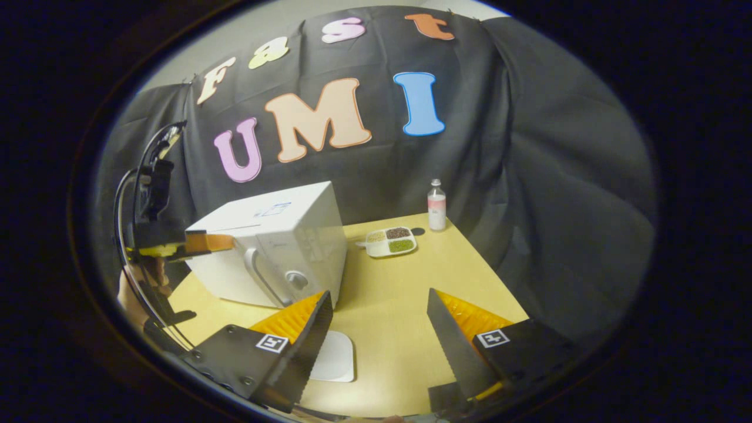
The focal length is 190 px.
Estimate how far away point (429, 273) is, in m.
0.452
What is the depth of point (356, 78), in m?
0.502
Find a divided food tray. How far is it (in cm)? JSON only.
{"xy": [390, 241], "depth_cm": 61.0}
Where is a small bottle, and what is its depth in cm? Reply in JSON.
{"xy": [437, 197], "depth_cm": 57.2}
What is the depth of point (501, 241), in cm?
78.7
